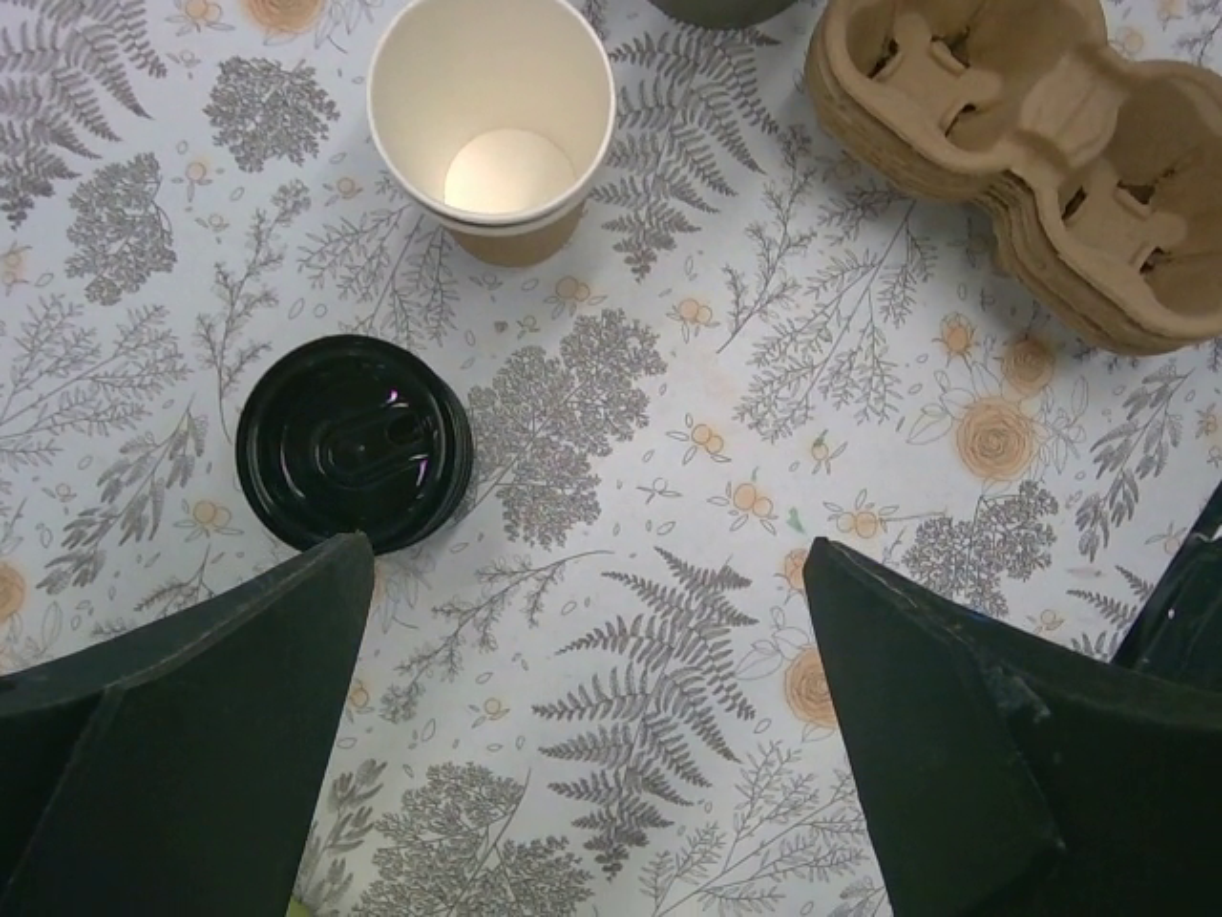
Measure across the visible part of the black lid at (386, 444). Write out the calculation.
True span ~ 9.3 cm
Opposite edges: (238, 438), (472, 449)
Span in pixels = sqrt((472 - 238)**2 + (449 - 438)**2) = 234 px
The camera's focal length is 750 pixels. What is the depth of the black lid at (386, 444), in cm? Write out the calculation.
Depth = focal length * true span / span in pixels = 750 * 9.3 / 234 = 29.8 cm
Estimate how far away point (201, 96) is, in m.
0.359
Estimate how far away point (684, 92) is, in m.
0.368
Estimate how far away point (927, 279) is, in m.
0.370
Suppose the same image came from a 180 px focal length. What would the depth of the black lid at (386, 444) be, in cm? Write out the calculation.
Depth = focal length * true span / span in pixels = 180 * 9.3 / 234 = 7.2 cm
